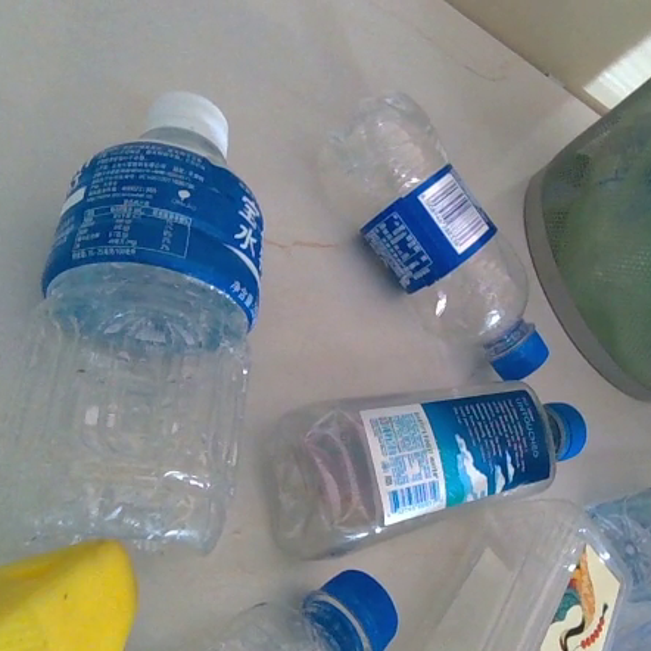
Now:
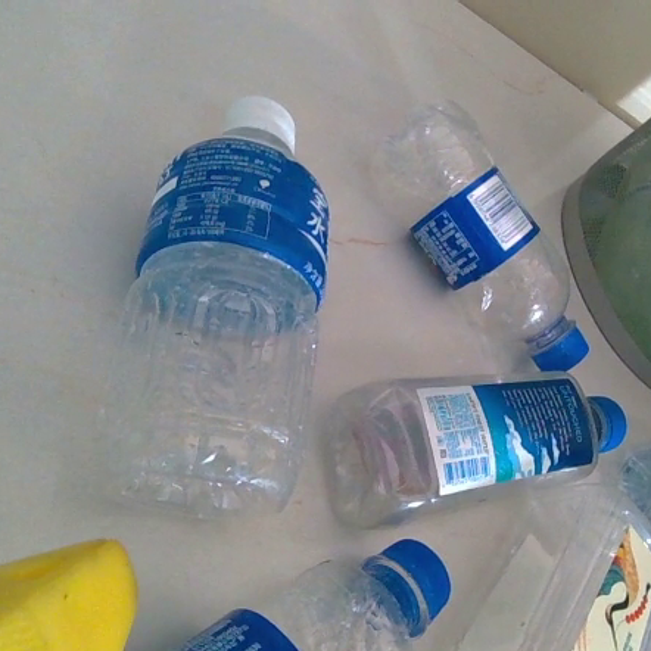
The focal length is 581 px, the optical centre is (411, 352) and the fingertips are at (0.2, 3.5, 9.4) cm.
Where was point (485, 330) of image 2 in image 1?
[441, 335]
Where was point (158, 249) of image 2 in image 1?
[61, 271]
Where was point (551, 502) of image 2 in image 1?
[508, 517]
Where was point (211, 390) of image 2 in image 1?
[118, 435]
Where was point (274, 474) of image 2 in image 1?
[193, 523]
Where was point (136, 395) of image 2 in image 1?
[33, 440]
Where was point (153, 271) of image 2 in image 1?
[55, 297]
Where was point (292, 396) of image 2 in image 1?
[216, 433]
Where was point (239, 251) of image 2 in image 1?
[153, 272]
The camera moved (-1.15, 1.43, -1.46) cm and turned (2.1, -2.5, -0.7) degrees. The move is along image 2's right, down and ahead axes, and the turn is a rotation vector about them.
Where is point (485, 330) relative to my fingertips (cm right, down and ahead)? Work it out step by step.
Match in image 1: (441, 335)
Lens distortion: small
Corrected for the turn = (441, 335) rotated by (-2.1, 2.5, 0.7) degrees = (467, 357)
Parallax in y = 357 - 330 = 27 px
Pixels from centre = 357 - 352 = 5 px
Depth = (focal length · move down - pixels from centre · move ahead) / parallax = (581 · 1.43 - 5 · (-1.46)) / 27 = (830.83 - (-7.3)) / 27 = 838.13 / 27 = 31.0 cm
Right of the camera = (x - centre x) · depth / focal length = (485 - 411) · 31.0 / 581 = 3.9 cm
Down from the camera = (y - centre y) · depth / focal length = (330 - 352) · 31.0 / 581 = -1.2 cm
From the fingertips = (right, down, depth) - fingertips = (3.9, -1.2, 31.0) - (0.2, 3.5, 9.4) = (3.7, -4.7, 21.6) cm
Between the fingers? no
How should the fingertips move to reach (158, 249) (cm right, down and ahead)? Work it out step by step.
Match in image 1: (61, 271)
Lens distortion: small
Corrected for the turn = (61, 271) rotated by (-2.1, 2.5, 0.7) degrees = (97, 290)
Parallax in x = 97 - 158 = -61 px
Pixels from centre = 97 - 411 = -314 px
Depth = (focal length · move right - pixels from centre · move ahead) / parallax = (581 · (-1.15) - (-314) · (-1.46)) / (-61) = (-668.15 - 458.44) / (-61) = -1126.59 / (-61) = 18.5 cm
Right of the camera = (x - centre x) · depth / focal length = (158 - 411) · 18.5 / 581 = -8.1 cm
Down from the camera = (y - centre y) · depth / focal length = (249 - 352) · 18.5 / 581 = -3.3 cm
From the fingertips = (right, down, depth) - fingertips = (-8.1, -3.3, 18.5) - (0.2, 3.5, 9.4) = (-8.3, -6.8, 9.1) cm
Between the fingers? no
